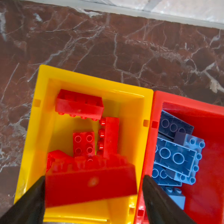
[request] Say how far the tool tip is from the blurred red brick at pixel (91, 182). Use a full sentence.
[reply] Right now, the blurred red brick at pixel (91, 182) is 0.4 inches from the gripper tips.
